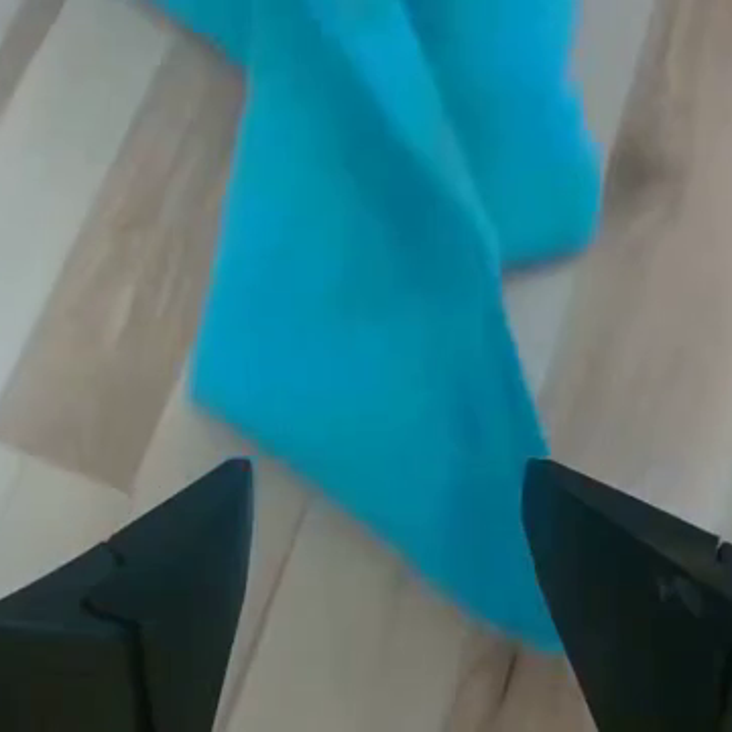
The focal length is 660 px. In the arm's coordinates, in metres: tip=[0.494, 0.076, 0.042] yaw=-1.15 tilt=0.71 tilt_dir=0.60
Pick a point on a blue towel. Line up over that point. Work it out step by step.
Blue towel: pixel (415, 184)
Where the gripper would land: (400, 514)
Error right in the image ≈ 0.008 m
Error up in the image ≈ 0.083 m
Image right, in the arm's axes = (cos(yaw), sin(yaw)) = (cos(-1.15), sin(-1.15)) = (0.408, -0.913)
Image up, in the arm's axes = (-sin(yaw), cos(yaw)) = (0.913, 0.408)
Move = error right × image right + error up × image up = 0.008 × (0.408, -0.913) + 0.083 × (0.913, 0.408) = (0.079, 0.027) m
New position = tip + move = (0.494, 0.076) + (0.079, 0.027) = (0.573, 0.103) m
Distance to move = √(0.079² + 0.027²) = 0.083 m
Already lined up (within 0.02 m)? 0.083 ≥ 0.02, so no
